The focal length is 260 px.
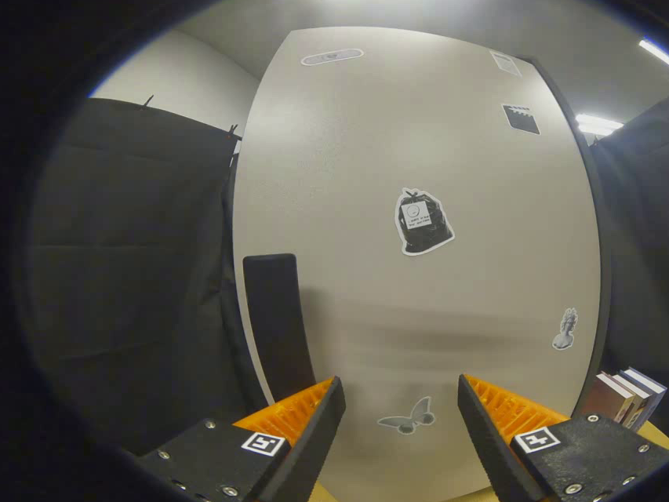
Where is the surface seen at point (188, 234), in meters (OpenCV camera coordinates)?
(-0.622, -0.088, 0.953)

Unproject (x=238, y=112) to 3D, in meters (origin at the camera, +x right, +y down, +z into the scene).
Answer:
(-0.795, -1.152, 1.536)

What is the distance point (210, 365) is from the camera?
81.8 centimetres

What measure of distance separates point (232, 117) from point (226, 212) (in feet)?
3.112

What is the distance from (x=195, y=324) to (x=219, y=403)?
14.14 inches

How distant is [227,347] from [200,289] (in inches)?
10.88

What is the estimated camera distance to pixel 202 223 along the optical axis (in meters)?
1.024

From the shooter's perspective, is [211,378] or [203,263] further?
[203,263]

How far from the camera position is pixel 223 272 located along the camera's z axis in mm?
1016

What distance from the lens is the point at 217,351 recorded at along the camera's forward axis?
0.866m

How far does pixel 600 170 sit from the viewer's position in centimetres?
67.6

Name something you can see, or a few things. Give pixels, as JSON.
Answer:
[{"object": "dark handle", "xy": [278, 324]}, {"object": "books", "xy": [625, 398]}, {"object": "closed cabinet door", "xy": [413, 292]}]

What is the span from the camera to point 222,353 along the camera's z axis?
872mm

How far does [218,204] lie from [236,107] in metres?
1.058

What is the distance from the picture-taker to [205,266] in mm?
973

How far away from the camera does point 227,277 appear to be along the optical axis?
101.0 cm
